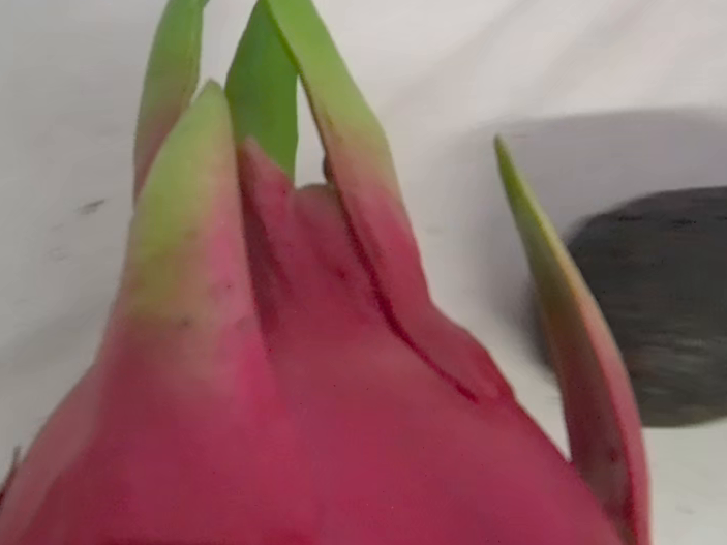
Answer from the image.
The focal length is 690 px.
1. what's the gap in depth from point (4, 342) to point (429, 97)
Give it in millimetres. Number only.
31
2. Let me know whether point (644, 265) is farther from the camera than 60 millimeters.
Yes
3. I'm trying to figure out if point (523, 24) or point (627, 323) is closer to the camera. Which?
point (627, 323)
4. Depth of point (697, 30) from the viewer? Give it in millimetres. Number only.
209
5. Let me check the distance from point (4, 342) to point (429, 97). Give it in millimetres. Number only.
123
6. Tell me the distance between point (626, 17) and point (523, 24). Give it in millimetres. Number only.
30
7. So how far away from us is point (626, 17) in this picture? Give it in millimetres. Number only.
205
